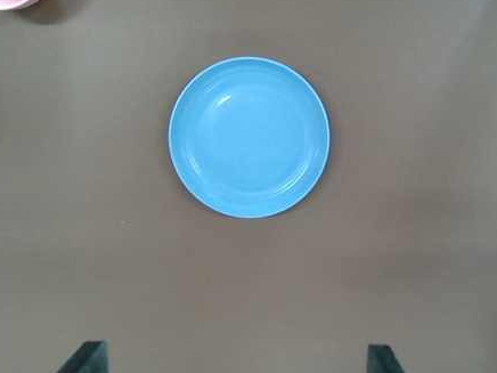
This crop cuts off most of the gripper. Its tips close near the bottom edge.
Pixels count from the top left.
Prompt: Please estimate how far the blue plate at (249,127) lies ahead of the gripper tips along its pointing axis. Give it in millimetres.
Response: 414 millimetres in the pointing direction.

